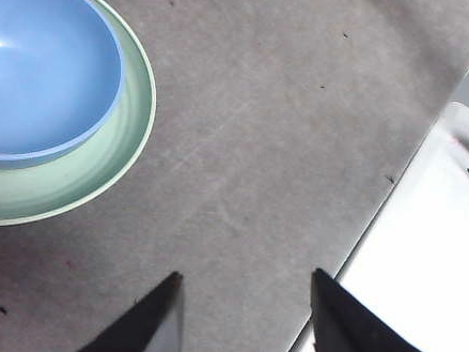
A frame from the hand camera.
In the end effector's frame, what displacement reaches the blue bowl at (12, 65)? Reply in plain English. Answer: The gripper-frame move from the fingertips to the blue bowl at (12, 65) is 6.1 in to the left, 0.9 in up and 8.4 in forward.
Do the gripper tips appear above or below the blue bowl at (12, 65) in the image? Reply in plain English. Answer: In the image, the gripper tips are below the blue bowl at (12, 65).
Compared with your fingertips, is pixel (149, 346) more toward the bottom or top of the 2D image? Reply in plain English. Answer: Pixel (149, 346) is closer to the bottom edge than the fingertips.
